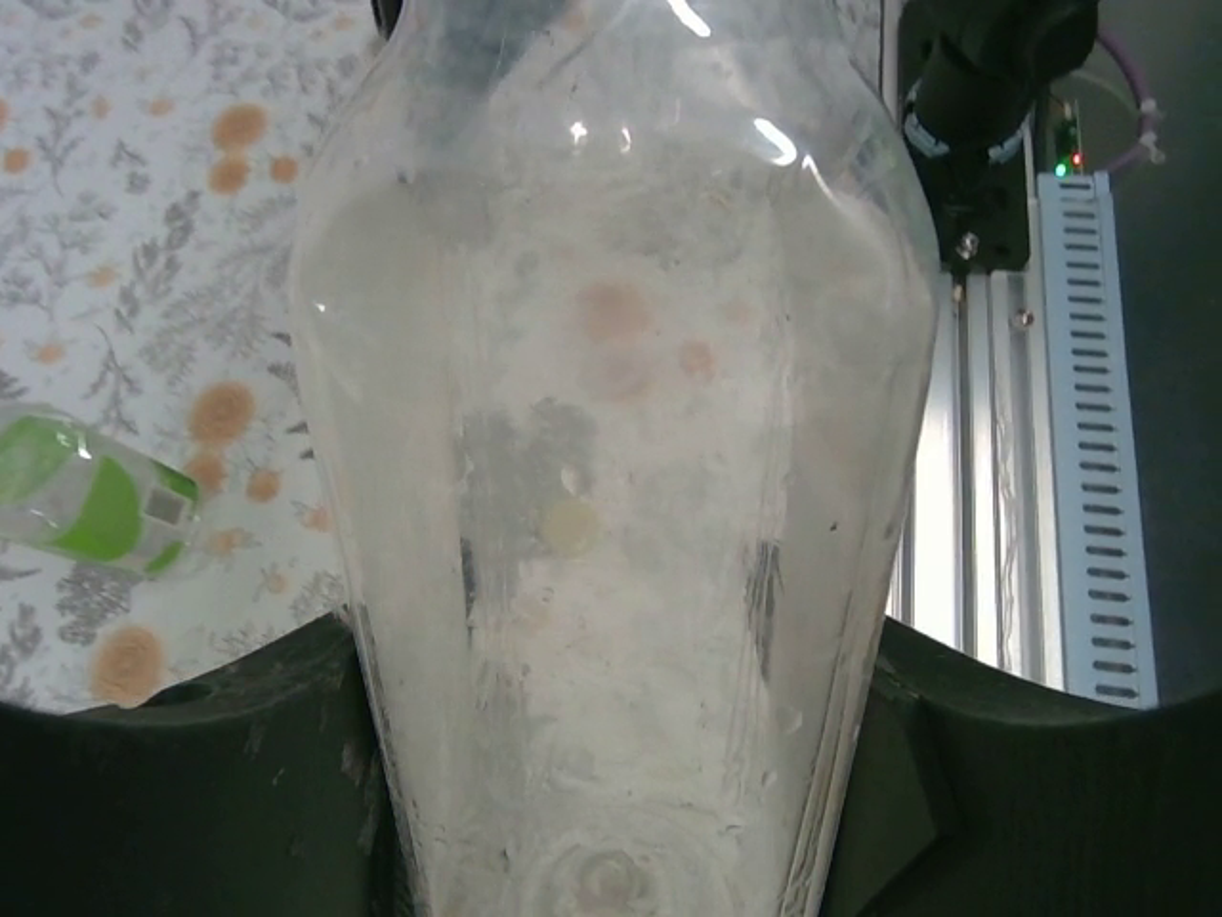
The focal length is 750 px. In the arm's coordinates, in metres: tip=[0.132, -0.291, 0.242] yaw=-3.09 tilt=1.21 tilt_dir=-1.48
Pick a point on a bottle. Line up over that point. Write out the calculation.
Bottle: pixel (83, 497)
Where the gripper would land: (666, 658)
Error right in the image ≈ -0.246 m
Error up in the image ≈ 0.058 m
Image right, in the arm's axes = (cos(yaw), sin(yaw)) = (cos(-3.09), sin(-3.09)) = (-0.999, -0.052)
Image up, in the arm's axes = (-sin(yaw), cos(yaw)) = (0.052, -0.999)
Move = error right · image right + error up · image up = -0.246 · (-0.999, -0.052) + 0.058 · (0.052, -0.999) = (0.249, -0.045) m
New position = tip + move = (0.132, -0.291) + (0.249, -0.045) = (0.381, -0.336) m
Length of the move = √(0.249² + (-0.045)²) = 0.253 m
Already lined up (within 0.02 m)? 0.253 ≥ 0.02, so no
